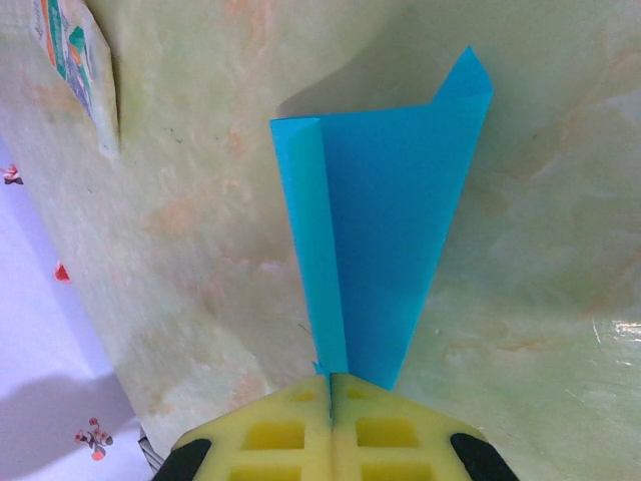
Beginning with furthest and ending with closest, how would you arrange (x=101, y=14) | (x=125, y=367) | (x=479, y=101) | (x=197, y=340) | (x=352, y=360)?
(x=125, y=367), (x=197, y=340), (x=101, y=14), (x=352, y=360), (x=479, y=101)

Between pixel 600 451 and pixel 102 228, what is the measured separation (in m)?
0.381

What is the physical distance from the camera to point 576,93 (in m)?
0.078

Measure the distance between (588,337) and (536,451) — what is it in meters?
0.045

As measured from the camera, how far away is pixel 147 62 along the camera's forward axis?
7.54 inches

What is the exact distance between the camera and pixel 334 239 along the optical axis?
124 mm

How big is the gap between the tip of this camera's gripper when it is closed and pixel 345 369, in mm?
46

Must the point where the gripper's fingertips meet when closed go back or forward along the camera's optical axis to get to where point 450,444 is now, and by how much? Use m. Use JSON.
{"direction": "back", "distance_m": 0.032}

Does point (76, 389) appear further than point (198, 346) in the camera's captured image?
Yes

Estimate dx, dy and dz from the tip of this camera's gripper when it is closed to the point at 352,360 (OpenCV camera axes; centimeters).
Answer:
(0.9, 0.6, 4.7)

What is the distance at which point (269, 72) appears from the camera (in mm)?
136

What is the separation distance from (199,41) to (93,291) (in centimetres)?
43.4

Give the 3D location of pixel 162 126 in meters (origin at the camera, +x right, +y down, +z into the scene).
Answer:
(-0.085, -0.060, 0.205)

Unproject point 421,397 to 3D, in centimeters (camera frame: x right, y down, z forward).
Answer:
(3.6, 5.7, 14.2)

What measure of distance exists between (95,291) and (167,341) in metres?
0.204

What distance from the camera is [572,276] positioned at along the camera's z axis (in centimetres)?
9.1

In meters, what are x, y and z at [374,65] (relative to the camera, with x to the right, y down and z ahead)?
(0.014, -0.048, 0.107)

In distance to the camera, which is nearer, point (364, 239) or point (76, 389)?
point (364, 239)

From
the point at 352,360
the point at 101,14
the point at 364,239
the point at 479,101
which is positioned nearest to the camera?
the point at 479,101

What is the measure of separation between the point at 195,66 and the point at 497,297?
148mm

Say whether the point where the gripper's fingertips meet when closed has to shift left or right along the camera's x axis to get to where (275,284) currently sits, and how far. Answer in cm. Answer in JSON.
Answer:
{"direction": "left", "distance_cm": 2.4}

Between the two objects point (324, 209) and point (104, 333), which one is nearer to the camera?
point (324, 209)

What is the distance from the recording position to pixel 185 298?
0.271m

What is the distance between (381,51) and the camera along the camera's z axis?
0.104 m

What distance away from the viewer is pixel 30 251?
2.049 feet

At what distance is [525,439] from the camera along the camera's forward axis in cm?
11.7
